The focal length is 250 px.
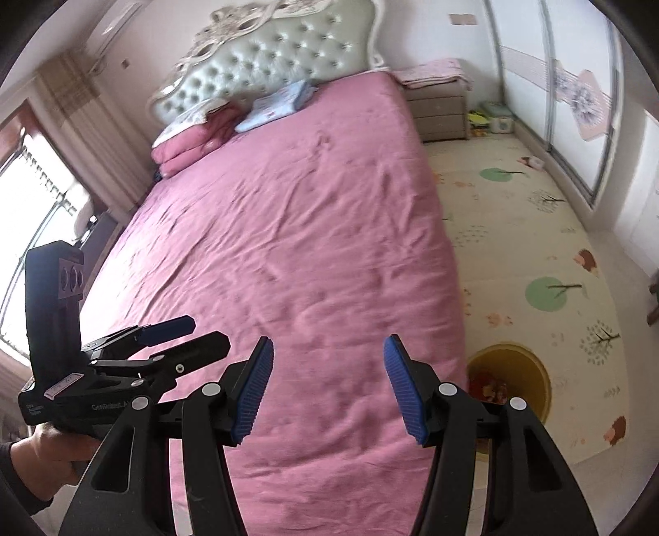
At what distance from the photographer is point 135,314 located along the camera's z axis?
0.679 meters

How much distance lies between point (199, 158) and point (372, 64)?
4.410 feet

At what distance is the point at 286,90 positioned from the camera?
136.6 cm

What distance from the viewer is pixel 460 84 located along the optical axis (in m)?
1.052

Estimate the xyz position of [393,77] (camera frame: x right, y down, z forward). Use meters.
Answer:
(0.407, -1.251, 1.186)

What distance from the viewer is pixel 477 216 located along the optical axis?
1.016 m

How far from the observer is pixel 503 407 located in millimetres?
63

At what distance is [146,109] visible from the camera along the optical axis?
4.982 feet

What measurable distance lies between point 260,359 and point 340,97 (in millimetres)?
1410

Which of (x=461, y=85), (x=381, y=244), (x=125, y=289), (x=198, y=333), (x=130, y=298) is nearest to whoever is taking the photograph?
(x=381, y=244)

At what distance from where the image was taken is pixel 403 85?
3.796ft

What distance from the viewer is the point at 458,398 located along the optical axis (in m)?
0.072

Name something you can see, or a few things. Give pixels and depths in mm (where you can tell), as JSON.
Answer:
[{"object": "nightstand", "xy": [441, 111], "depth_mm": 1244}, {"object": "blue pillow", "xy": [276, 103], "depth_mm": 1320}, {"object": "round yellow bin", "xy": [536, 384]}, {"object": "tufted headboard", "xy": [268, 58]}, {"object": "bedspread", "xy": [309, 231], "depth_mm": 555}, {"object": "patterned play mat", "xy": [527, 231], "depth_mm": 873}]

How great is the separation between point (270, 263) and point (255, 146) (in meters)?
0.845

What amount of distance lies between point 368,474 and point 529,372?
0.513 meters

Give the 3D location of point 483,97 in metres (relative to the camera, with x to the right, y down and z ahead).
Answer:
(1.190, -1.377, 1.294)

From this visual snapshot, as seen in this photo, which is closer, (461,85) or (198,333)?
(198,333)

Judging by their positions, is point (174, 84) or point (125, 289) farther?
point (174, 84)
